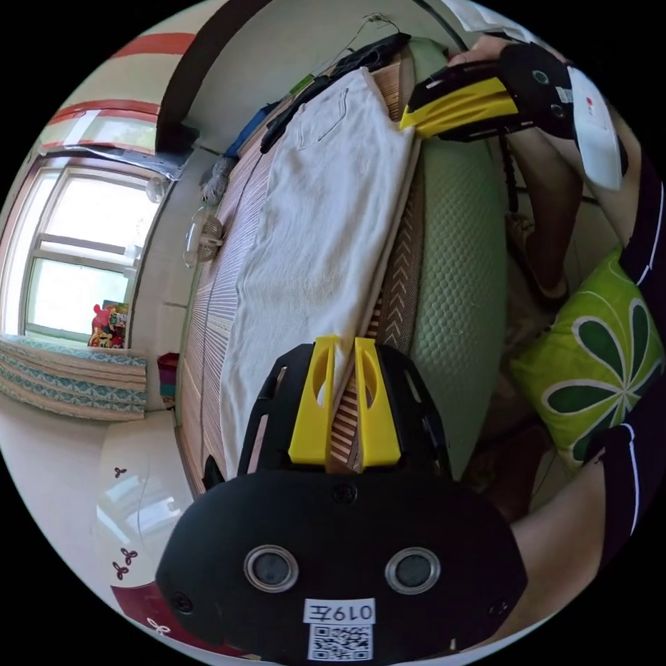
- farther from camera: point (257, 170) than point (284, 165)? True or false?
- true
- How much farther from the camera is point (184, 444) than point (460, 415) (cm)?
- 99.5 centimeters
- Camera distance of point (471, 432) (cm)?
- 18.6 centimeters
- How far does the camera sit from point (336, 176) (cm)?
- 27.5 centimeters
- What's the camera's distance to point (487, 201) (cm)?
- 18.3 centimeters
